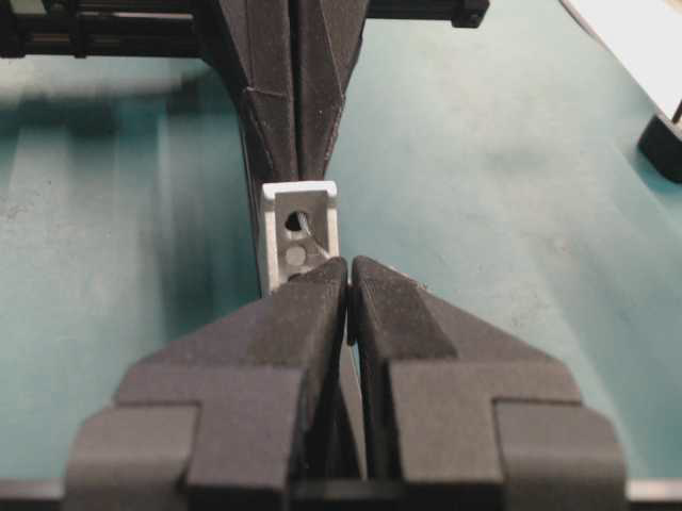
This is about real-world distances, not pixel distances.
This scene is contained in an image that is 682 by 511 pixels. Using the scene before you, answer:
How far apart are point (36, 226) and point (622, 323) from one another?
0.690 feet

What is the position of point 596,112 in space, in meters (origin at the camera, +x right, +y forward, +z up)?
(0.133, 0.335, 0.069)

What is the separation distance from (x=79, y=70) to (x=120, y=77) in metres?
0.019

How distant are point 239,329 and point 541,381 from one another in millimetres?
51

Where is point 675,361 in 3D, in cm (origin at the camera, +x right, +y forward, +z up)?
(12.0, 23.3, -3.8)

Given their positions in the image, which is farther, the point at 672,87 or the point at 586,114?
the point at 672,87

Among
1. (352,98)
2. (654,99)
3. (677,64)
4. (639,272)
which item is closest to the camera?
(639,272)

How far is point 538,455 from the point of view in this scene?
0.286ft

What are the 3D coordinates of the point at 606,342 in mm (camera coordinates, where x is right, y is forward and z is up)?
(97, 235, -32)

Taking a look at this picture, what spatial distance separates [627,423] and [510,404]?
0.484 feet

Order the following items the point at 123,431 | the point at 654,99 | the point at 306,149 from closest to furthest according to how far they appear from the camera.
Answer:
the point at 123,431, the point at 306,149, the point at 654,99

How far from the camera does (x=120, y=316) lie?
0.705 ft

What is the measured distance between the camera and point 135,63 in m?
0.312

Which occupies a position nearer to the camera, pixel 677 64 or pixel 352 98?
pixel 352 98

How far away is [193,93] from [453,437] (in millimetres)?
251

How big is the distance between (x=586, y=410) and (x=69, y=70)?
0.281 m

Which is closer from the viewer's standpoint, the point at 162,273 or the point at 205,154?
the point at 162,273

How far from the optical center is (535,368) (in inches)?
3.64

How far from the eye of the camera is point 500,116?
322 millimetres

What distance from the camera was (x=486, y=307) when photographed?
23.9 cm

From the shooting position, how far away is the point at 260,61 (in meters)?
0.180

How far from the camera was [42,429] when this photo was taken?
185mm

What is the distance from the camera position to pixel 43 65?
303 mm
